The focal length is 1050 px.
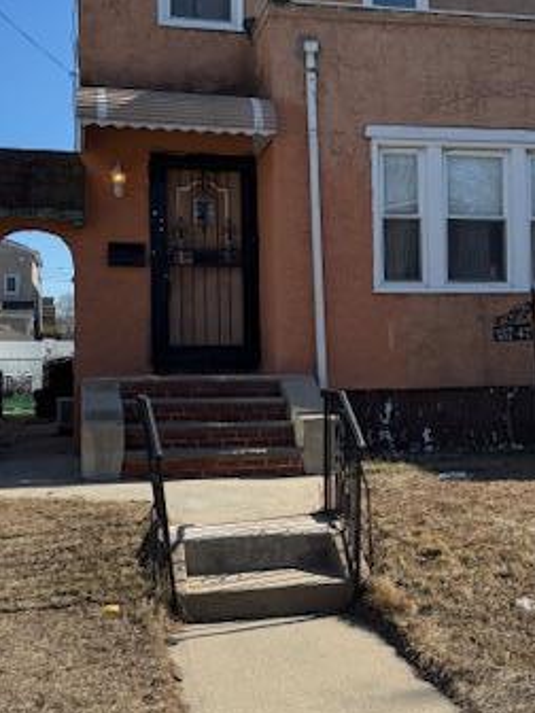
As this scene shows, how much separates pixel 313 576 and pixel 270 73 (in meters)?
6.44

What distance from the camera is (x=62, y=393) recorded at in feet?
60.4

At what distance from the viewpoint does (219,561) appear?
6.53 meters

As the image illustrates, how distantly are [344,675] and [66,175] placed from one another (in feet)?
24.4

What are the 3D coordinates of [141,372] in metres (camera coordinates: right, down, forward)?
(-1.37, 0.17, 11.42)

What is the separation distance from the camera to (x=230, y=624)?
595 cm

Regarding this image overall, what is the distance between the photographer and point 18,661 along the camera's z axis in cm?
492

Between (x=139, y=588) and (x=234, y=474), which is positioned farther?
(x=234, y=474)

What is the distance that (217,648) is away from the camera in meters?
5.52

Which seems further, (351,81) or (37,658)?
(351,81)

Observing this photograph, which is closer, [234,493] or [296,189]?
[234,493]

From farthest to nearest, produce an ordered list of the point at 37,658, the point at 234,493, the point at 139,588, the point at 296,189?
1. the point at 296,189
2. the point at 234,493
3. the point at 139,588
4. the point at 37,658

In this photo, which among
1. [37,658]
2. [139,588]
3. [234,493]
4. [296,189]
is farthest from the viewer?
[296,189]

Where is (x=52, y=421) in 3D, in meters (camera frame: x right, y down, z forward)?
(-3.74, 1.12, 18.38)

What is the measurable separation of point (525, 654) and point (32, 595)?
105 inches

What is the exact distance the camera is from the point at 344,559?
6.46m

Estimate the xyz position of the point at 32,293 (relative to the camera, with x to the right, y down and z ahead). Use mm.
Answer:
(-12039, -3241, 54118)

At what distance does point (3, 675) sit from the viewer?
4735 mm

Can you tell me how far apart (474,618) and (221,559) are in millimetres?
1698

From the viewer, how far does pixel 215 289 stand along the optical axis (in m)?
11.8

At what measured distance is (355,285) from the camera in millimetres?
10954

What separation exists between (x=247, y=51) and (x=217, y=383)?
13.9 ft

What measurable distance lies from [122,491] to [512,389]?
4761 millimetres
